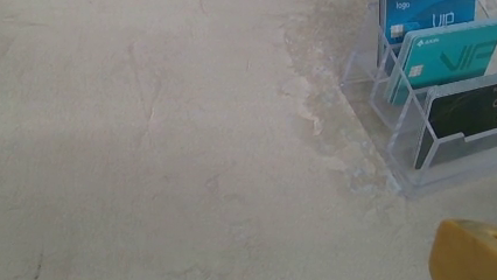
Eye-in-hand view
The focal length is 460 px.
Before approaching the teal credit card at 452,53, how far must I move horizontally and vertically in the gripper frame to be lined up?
0.174 meters to the right; 0.049 meters down.
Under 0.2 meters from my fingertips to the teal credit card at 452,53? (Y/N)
N.
